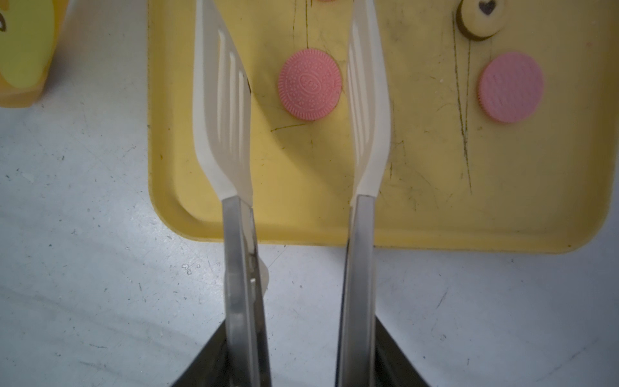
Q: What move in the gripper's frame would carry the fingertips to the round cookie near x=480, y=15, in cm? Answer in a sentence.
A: Move the gripper 11.7 centimetres right, 12.2 centimetres up and 11.6 centimetres forward.
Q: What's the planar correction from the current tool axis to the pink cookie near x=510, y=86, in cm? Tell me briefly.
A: Move the gripper 14.3 centimetres right and 8.3 centimetres up.
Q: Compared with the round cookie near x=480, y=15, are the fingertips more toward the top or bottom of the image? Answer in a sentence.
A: The fingertips are nearer the bottom of the image than the round cookie near x=480, y=15.
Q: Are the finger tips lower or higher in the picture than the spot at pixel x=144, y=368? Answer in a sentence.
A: In the picture, the finger tips appear higher than the spot at pixel x=144, y=368.
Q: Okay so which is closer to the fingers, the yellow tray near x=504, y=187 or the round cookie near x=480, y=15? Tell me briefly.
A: Pretty sure it's the yellow tray.
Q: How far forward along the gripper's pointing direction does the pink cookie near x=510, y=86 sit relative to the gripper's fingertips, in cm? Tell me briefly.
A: About 10.2 centimetres.
